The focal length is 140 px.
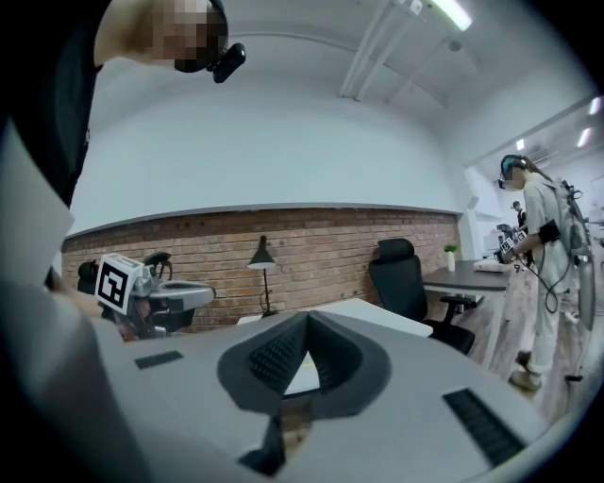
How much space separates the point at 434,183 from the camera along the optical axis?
1309 millimetres

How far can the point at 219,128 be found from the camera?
0.819m

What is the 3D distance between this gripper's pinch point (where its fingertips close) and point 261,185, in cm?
87.5

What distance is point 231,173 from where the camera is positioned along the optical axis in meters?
0.801

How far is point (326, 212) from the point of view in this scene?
41.75 inches

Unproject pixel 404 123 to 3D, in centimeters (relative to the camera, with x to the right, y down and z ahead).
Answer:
(136.3, -164.3, 140.2)

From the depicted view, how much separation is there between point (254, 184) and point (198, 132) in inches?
27.21

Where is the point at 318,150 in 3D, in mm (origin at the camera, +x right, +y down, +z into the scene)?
(94, -688, 971)

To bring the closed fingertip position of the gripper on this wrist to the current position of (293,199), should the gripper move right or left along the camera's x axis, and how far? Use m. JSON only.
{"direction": "left", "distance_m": 0.074}

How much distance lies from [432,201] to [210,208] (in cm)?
204.0

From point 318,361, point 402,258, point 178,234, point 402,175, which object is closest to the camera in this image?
point 318,361

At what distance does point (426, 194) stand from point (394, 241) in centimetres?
76.9

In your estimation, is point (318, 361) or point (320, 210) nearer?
point (318, 361)

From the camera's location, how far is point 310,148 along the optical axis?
957mm

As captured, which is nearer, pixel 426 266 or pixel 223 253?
pixel 223 253

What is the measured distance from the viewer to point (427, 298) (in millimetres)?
1201

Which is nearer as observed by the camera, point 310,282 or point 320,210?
point 310,282

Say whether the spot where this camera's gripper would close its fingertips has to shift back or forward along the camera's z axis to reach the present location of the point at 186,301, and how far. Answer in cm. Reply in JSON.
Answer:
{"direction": "forward", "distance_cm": 7.1}

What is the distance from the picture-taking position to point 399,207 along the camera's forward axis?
3.671 ft

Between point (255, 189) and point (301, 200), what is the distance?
297mm

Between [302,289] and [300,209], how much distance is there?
0.559 m

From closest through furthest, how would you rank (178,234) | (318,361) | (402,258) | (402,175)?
(318,361) → (178,234) → (402,258) → (402,175)

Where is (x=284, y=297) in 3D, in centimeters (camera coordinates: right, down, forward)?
(-14.3, 37.5, 90.5)

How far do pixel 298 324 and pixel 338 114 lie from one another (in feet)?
5.485

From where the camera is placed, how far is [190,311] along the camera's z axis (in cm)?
19.7

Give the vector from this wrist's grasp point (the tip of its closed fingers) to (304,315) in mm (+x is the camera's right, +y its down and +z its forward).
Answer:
(6, 3, -6)

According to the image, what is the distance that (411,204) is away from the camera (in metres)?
1.123
